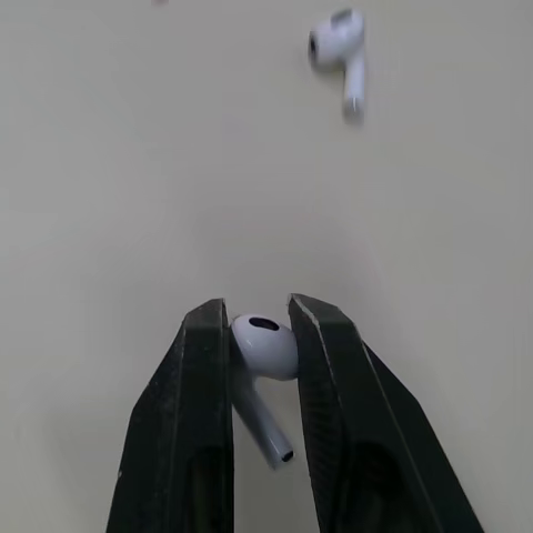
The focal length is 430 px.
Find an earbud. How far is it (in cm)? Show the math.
Location: (337, 41)
Edge pixels: (311, 63), (364, 63)
Size in pixels = 364 − 311 = 53 px
True size ≈ 1.7 cm
Depth = focal length × true size / size in pixels = 430 × 1.7 / 53 = 13.8 cm
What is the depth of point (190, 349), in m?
0.073
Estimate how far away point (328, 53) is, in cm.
13.7
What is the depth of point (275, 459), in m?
0.084
